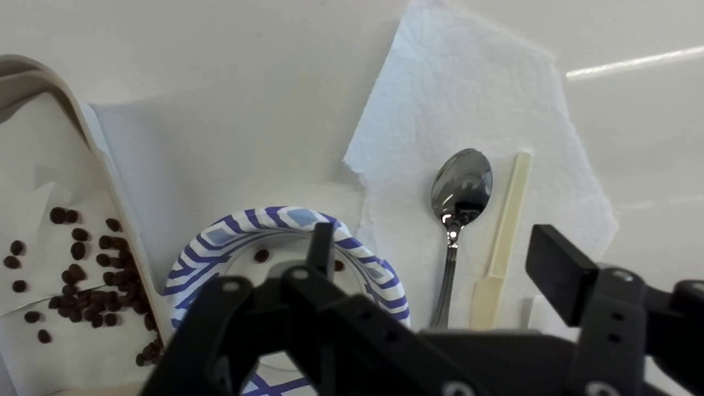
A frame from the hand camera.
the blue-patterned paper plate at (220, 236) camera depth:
0.23 m
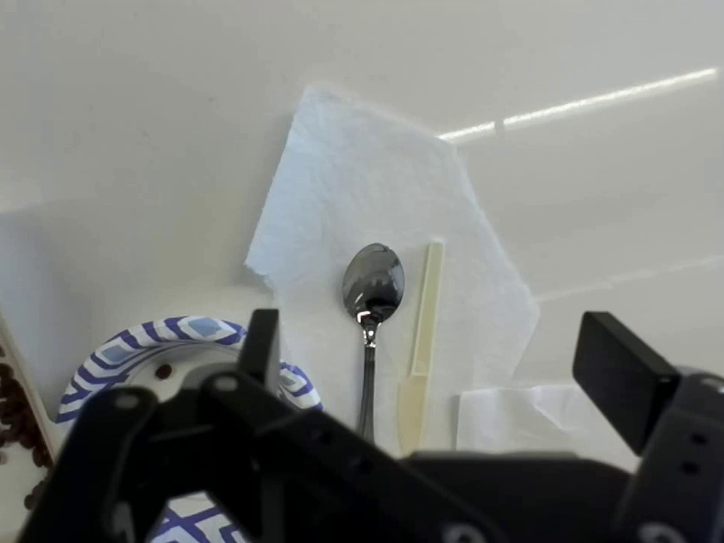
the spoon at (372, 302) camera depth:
0.30 m
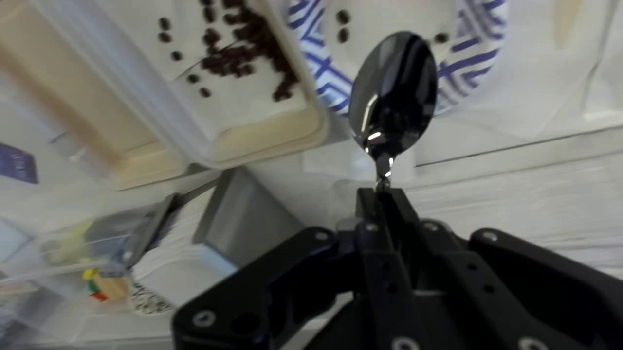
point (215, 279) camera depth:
0.38 m
